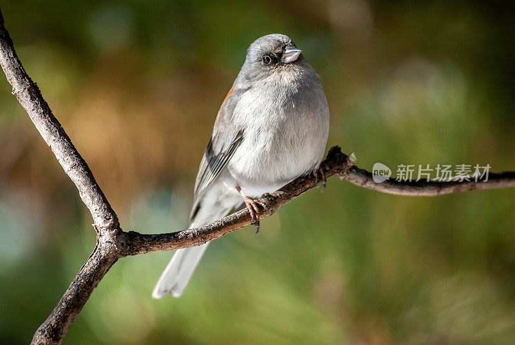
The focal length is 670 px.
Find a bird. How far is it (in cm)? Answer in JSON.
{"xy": [256, 143], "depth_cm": 30.3}
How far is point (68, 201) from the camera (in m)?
0.402
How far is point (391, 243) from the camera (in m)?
0.334
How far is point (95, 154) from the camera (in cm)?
37.0
